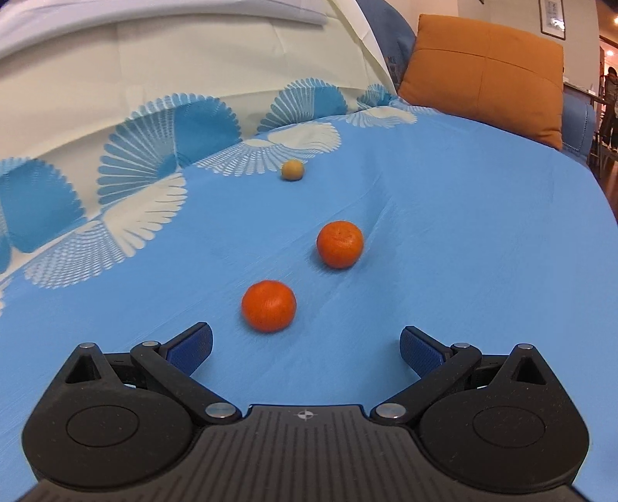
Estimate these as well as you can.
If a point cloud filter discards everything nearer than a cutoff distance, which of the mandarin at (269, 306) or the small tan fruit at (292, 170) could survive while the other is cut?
the small tan fruit

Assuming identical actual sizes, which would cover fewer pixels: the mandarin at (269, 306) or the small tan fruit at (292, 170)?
the small tan fruit

